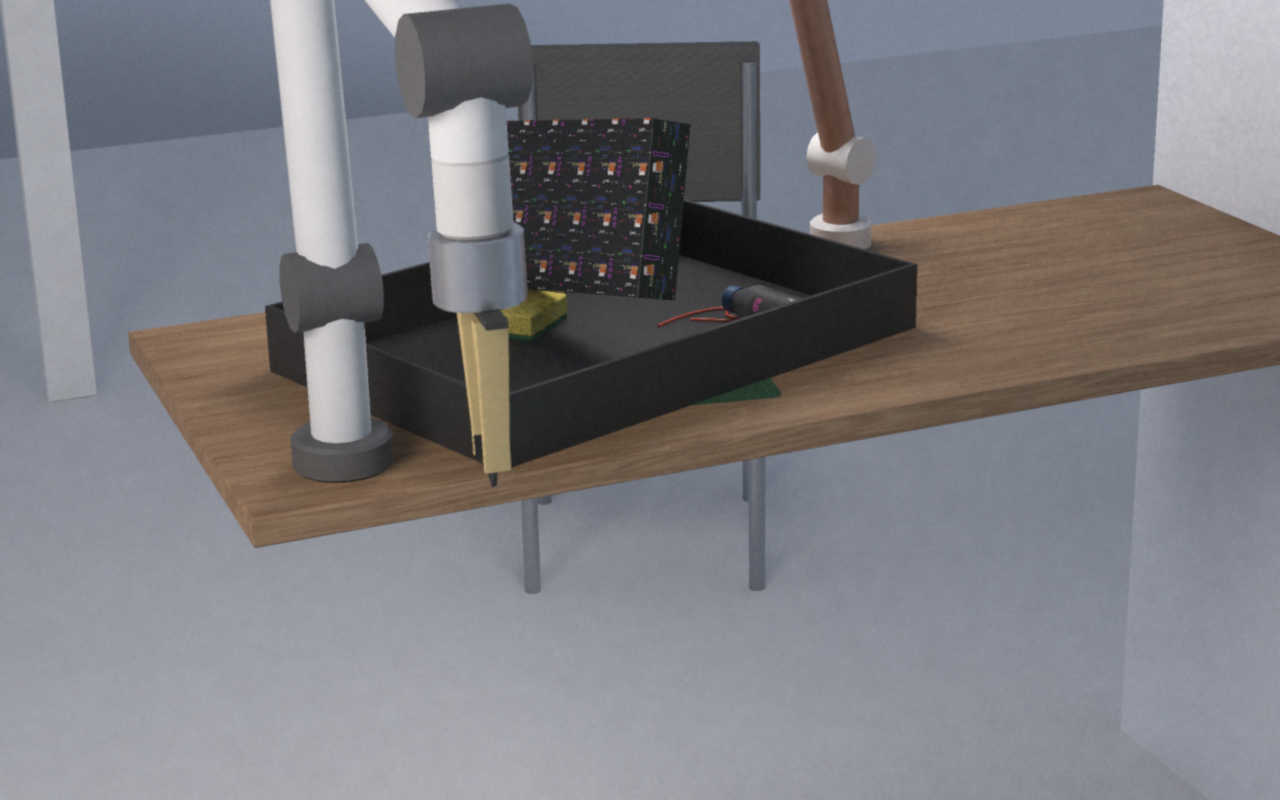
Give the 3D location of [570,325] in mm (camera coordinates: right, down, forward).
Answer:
(-79, -85, 2662)

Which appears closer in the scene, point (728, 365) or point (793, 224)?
point (728, 365)

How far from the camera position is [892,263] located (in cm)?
263.4

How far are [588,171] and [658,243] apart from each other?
0.13 m

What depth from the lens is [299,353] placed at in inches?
98.12

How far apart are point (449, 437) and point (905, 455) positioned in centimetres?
229.4

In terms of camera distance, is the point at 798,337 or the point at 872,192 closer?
the point at 798,337

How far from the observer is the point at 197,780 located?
3.40m

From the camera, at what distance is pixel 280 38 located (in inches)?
84.61

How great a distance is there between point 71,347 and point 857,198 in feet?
7.95

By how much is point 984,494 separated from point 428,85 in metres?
2.79

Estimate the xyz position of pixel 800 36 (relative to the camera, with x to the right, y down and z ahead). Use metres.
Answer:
(0.191, -0.433, 2.789)

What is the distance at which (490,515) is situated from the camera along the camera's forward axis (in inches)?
168.23

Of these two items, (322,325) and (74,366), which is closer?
(322,325)

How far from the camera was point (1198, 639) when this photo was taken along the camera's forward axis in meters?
3.25

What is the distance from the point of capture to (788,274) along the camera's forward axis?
9.075 ft

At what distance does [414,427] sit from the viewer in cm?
236.2
